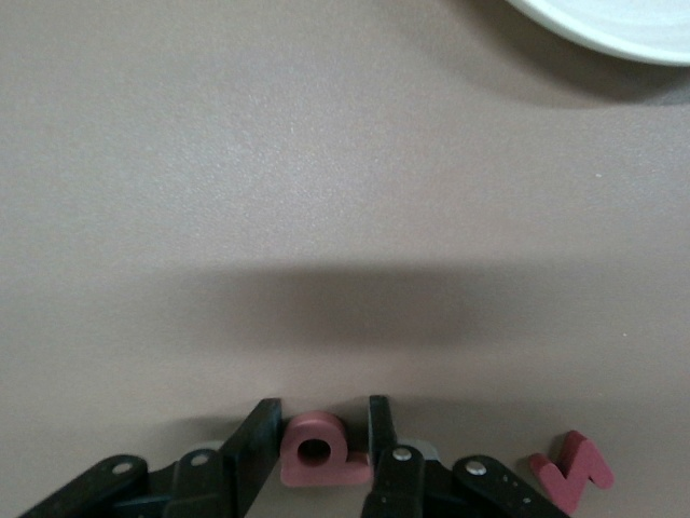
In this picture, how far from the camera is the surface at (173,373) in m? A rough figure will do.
0.15 meters
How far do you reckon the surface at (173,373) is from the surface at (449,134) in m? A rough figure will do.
0.13 meters
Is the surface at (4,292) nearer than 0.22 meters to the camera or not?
yes
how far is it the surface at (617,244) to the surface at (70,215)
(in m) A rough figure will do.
0.20 meters
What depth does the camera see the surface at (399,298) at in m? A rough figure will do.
0.16 meters
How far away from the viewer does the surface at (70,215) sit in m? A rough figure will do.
0.15 meters
